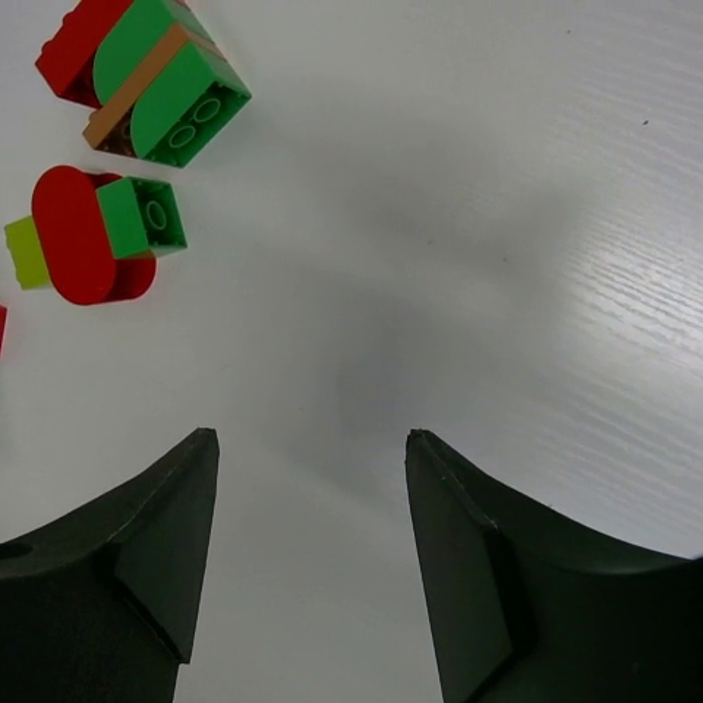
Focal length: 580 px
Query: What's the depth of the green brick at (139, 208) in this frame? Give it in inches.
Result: 9.6 inches
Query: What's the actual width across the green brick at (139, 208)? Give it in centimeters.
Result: 3.5 centimeters
